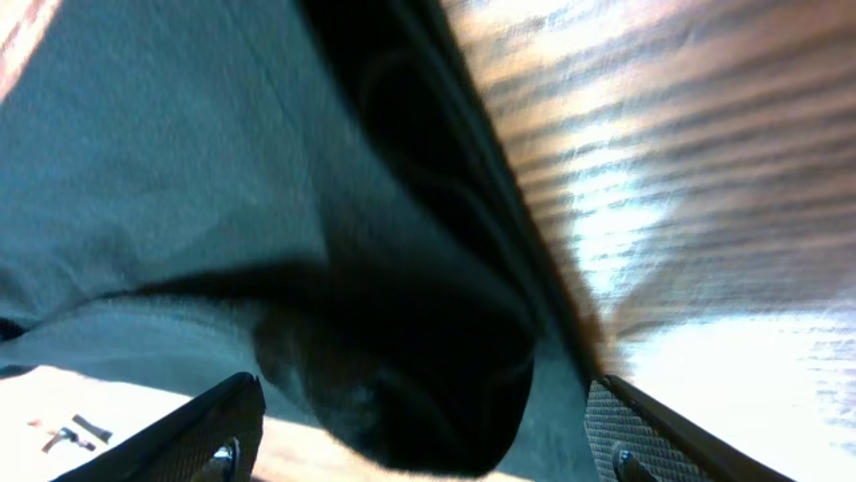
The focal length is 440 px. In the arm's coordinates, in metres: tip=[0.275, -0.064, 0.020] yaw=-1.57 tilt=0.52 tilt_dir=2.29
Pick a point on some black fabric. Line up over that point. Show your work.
Black fabric: pixel (242, 236)
Where the gripper would land: (456, 326)
Gap right in the picture ≈ -0.070 m
Gap up in the picture ≈ 0.002 m
Picture right, in the arm's axes = (cos(yaw), sin(yaw)) = (cos(-1.57), sin(-1.57)) = (0.001, -1.000)
Picture up, in the arm's axes = (-sin(yaw), cos(yaw)) = (1.000, 0.001)
Move = gap right × picture right + gap up × picture up = -0.070 × (0.001, -1.000) + 0.002 × (1.000, 0.001) = (0.002, 0.070) m
Goal = tip + move = (0.275, -0.064) + (0.002, 0.070) = (0.277, 0.006) m
Distance to move = √(0.002² + 0.070²) = 0.070 m
Lined up to begin with (within 0.02 m)? 0.070 ≥ 0.02, so no
